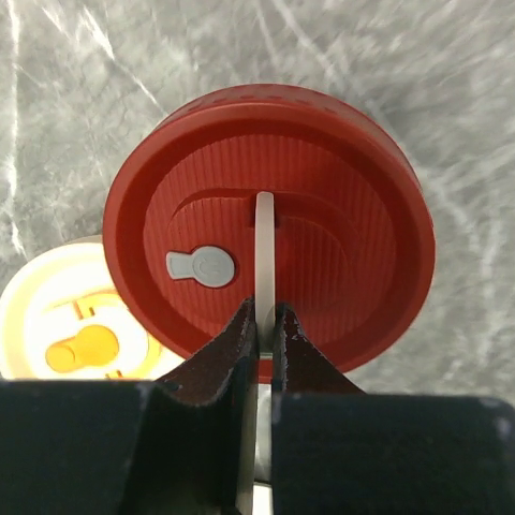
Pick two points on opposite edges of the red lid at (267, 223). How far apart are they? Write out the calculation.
True span ≈ 11.7 cm
Endpoints: (105, 208), (434, 239)
Apparent span = √((434 - 105)² + (239 - 208)²) = 330 px
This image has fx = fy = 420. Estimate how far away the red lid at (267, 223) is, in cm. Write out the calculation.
Depth = focal length × true span / apparent span = 420 × 11.7 / 330 = 14.9 cm
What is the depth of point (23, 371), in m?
0.23
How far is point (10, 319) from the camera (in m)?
0.23
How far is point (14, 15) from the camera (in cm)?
25.6
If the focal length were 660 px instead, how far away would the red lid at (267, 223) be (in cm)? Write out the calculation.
Depth = focal length × true span / apparent span = 660 × 11.7 / 330 = 23.4 cm
